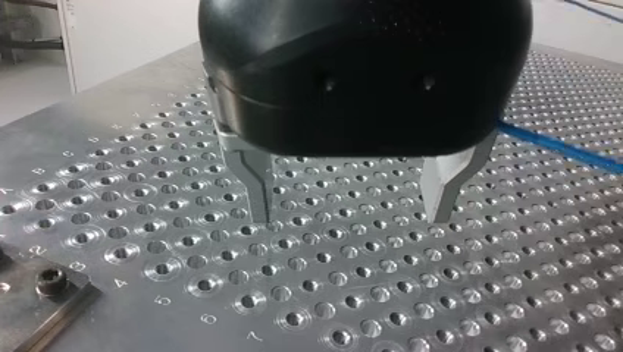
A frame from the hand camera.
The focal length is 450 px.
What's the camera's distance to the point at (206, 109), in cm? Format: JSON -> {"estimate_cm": 31.9}
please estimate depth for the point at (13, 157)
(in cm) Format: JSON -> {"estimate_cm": 23.7}
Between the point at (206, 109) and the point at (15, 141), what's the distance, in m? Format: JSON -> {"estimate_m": 0.118}
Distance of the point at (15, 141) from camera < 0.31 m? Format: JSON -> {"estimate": true}
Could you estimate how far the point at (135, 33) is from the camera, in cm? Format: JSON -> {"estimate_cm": 144.0}
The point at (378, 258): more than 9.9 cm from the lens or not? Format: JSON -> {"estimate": true}
